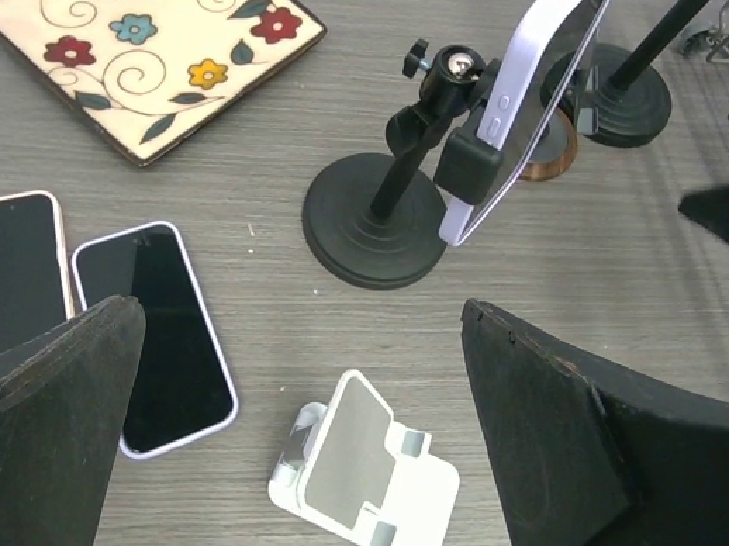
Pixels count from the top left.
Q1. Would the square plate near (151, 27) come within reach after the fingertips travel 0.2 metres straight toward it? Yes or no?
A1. No.

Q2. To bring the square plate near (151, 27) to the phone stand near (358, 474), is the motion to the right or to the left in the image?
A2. right

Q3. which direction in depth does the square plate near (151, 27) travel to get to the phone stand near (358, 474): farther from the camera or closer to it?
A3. closer

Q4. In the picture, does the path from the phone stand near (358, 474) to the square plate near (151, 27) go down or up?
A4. up

